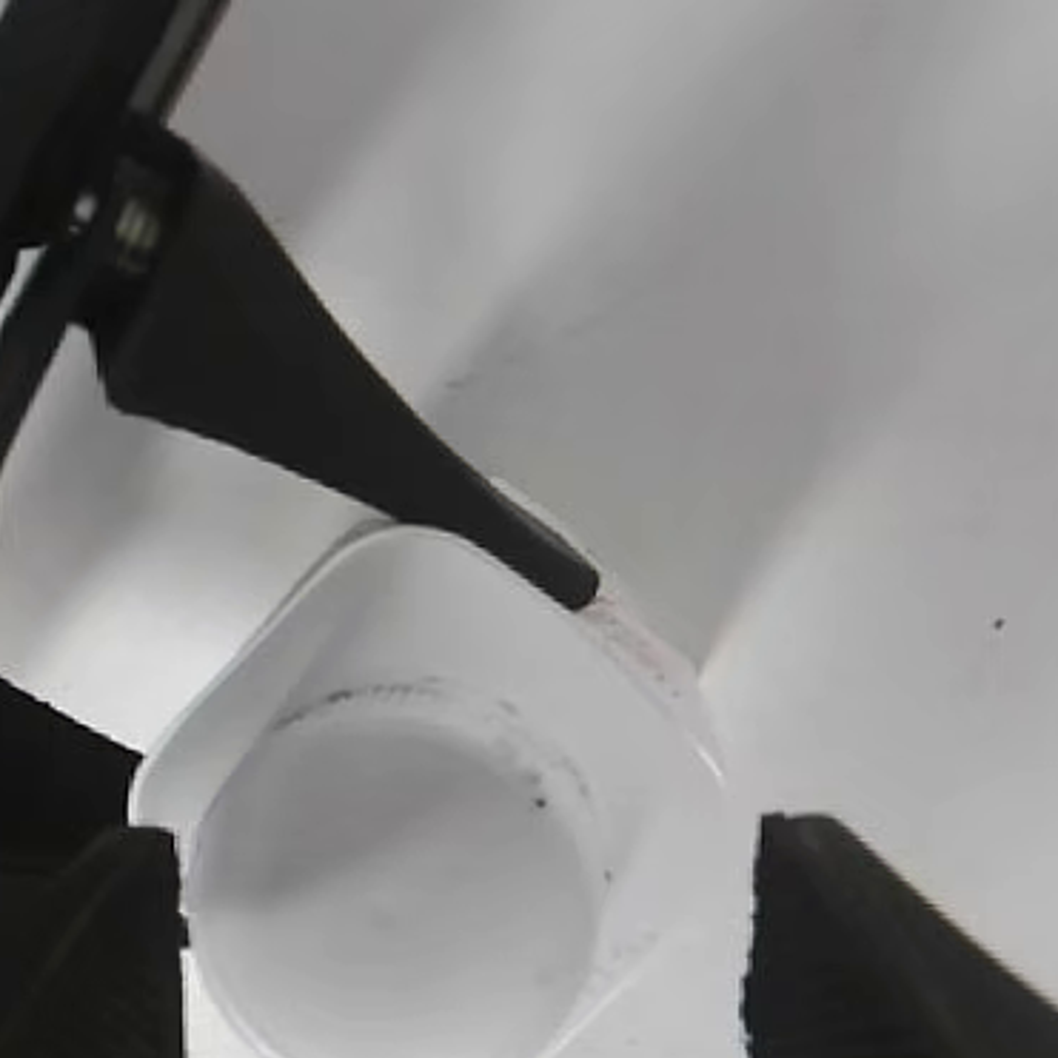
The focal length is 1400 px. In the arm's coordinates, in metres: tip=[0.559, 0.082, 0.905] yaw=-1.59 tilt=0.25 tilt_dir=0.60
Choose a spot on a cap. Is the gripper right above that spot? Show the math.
Cap: at (389, 896)
Spot straight below the gripper: (480, 885)
Gap right in the image ≈ -0.008 m
Gap up in the image ≈ -0.001 m
Image right, in the arm's axes = (cos(yaw), sin(yaw)) = (cos(-1.59), sin(-1.59)) = (-0.019, -1.000)
Image up, in the arm's axes = (-sin(yaw), cos(yaw)) = (1.000, -0.019)
Move = gap right * image right + gap up * image up = -0.008 * (-0.019, -1.000) + (-0.001) * (1.000, -0.019) = (-0.001, 0.008) m
New position = tip + move = (0.559, 0.082) + (-0.001, 0.008) = (0.558, 0.090) m
Distance to move = sqrt((-0.001)^2 + 0.008^2) = 0.008 m
Lined up (within 0.02 m)? 0.008 < 0.02, so yes
